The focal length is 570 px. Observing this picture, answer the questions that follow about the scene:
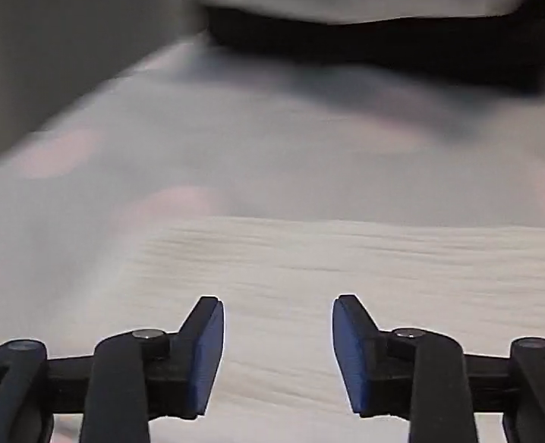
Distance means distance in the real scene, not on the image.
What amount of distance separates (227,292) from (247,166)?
0.12 metres

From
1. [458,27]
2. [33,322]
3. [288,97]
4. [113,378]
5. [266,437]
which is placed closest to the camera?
[113,378]

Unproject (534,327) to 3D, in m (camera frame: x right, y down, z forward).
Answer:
(0.133, 0.056, 0.263)

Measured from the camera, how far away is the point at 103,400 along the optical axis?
0.08 meters

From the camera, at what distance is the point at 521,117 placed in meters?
0.39

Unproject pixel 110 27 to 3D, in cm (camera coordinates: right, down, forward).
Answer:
(-43.3, -50.7, 138.5)

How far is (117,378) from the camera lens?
3.45 inches

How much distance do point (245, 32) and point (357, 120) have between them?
14.5 cm

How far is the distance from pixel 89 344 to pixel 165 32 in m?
1.40

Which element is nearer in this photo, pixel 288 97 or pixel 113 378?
pixel 113 378

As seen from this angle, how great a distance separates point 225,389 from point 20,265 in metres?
0.18

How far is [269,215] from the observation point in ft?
1.18

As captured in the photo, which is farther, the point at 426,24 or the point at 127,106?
the point at 127,106

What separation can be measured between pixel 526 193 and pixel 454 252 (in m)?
0.07

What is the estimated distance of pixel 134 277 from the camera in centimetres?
33.6

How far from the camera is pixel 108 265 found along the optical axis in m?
0.35

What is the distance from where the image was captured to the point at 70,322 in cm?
31.5

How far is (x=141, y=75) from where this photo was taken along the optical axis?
547mm

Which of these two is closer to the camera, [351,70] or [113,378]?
[113,378]

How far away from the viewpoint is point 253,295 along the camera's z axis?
314 mm

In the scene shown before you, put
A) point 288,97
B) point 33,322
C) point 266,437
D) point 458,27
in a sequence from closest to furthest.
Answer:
point 266,437, point 33,322, point 458,27, point 288,97

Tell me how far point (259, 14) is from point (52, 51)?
3.308 ft

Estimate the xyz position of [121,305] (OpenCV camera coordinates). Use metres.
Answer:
(-0.089, 0.050, 0.322)
